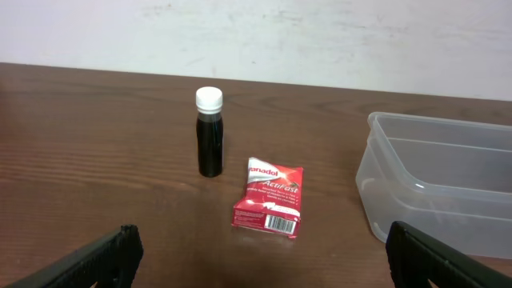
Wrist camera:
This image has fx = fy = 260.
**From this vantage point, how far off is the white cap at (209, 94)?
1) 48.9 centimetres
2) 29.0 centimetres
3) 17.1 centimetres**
2)

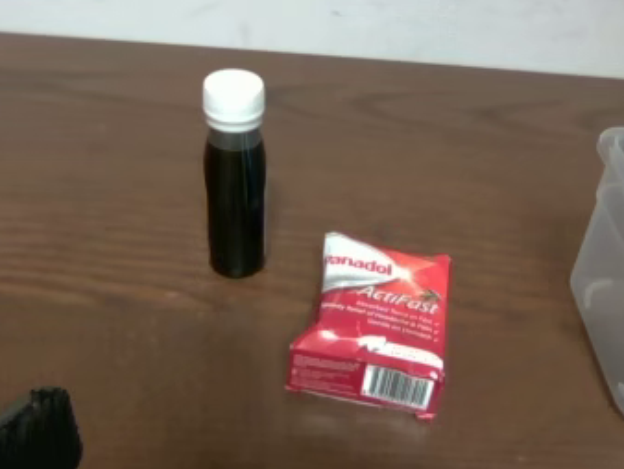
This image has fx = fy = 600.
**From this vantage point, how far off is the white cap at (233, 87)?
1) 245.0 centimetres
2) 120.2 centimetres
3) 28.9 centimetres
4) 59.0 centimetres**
3)

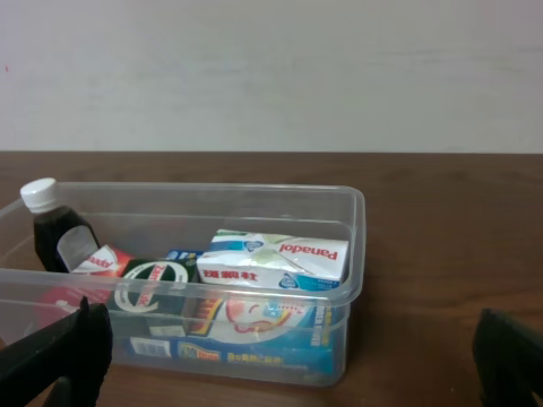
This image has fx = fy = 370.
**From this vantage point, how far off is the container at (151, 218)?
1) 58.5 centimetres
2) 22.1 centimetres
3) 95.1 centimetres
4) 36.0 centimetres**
4)

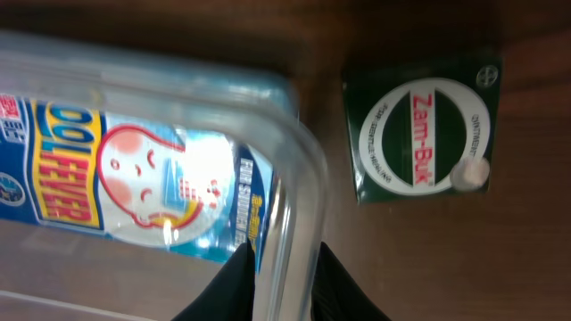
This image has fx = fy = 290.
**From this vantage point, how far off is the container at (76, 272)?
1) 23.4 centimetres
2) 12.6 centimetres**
1)

